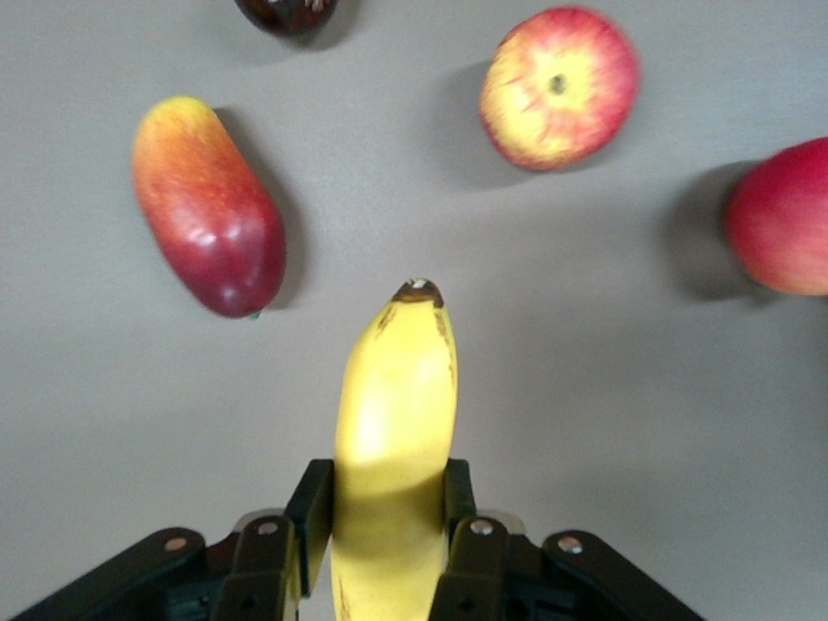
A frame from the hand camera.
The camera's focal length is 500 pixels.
Q: Going from the top of the image toward the bottom, which do you get to later: the banana or the mango?
A: the banana
Q: From the camera's view, a person staring at the mango hears 'look at the banana'. Which way do they turn, left or right?
A: right
Q: If someone said the mango is farther from the camera than the banana, would they be wrong or right?
A: right
Q: First claim: the banana is closer to the camera than the mango. Second claim: the mango is closer to the camera than the banana. Which should be rejected, the first claim or the second claim?
A: the second claim
Q: If the mango started tipping sideways toward the banana, which side of the mango, right or left as the camera sees it, would need a brace?
A: right
